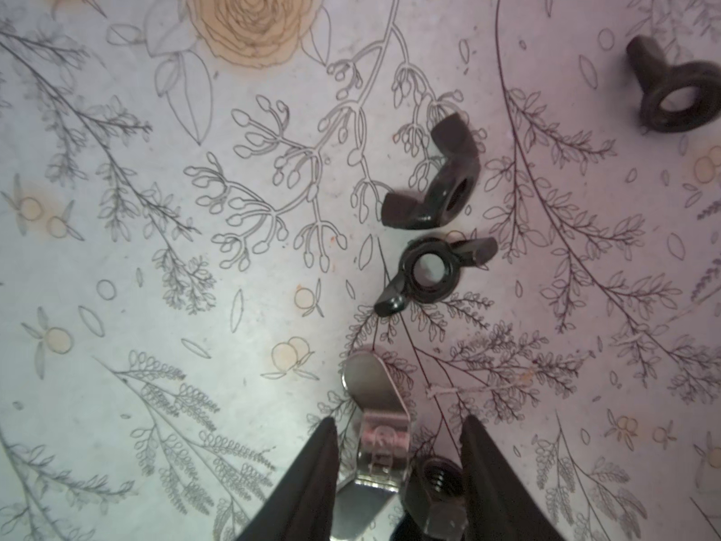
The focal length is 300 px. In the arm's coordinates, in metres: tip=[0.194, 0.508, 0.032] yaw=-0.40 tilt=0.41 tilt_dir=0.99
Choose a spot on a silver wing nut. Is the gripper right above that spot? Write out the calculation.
Silver wing nut: at (378, 422)
Spot straight below the gripper: (395, 433)
Error right in the picture ≈ -0.005 m
Error up in the picture ≈ 0.002 m
Picture right, in the arm's axes = (cos(yaw), sin(yaw)) = (cos(-0.40), sin(-0.40)) = (0.921, -0.389)
Picture up, in the arm's axes = (-sin(yaw), cos(yaw)) = (0.389, 0.921)
Move = error right × picture right + error up × picture up = -0.005 × (0.921, -0.389) + 0.002 × (0.389, 0.921) = (-0.004, 0.004) m
New position = tip + move = (0.194, 0.508) + (-0.004, 0.004) = (0.190, 0.512) m
Length of the move = √((-0.004)² + 0.004²) = 0.006 m
Lined up (within 0.02 m)? 0.006 < 0.02, so yes
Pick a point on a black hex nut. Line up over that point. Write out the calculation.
Black hex nut: at (435, 487)
Spot straight below the gripper: (395, 433)
Error right in the picture ≈ 0.014 m
Error up in the picture ≈ -0.020 m
Picture right, in the arm's axes = (cos(yaw), sin(yaw)) = (cos(-0.40), sin(-0.40)) = (0.921, -0.389)
Picture up, in the arm's axes = (-sin(yaw), cos(yaw)) = (0.389, 0.921)
Move = error right × picture right + error up × picture up = 0.014 × (0.921, -0.389) + (-0.020) × (0.389, 0.921) = (0.005, -0.024) m
New position = tip + move = (0.194, 0.508) + (0.005, -0.024) = (0.199, 0.484) m
Length of the move = √(0.005² + (-0.024)²) = 0.025 m
Lined up before moving (within 0.02 m)? 0.025 ≥ 0.02, so no
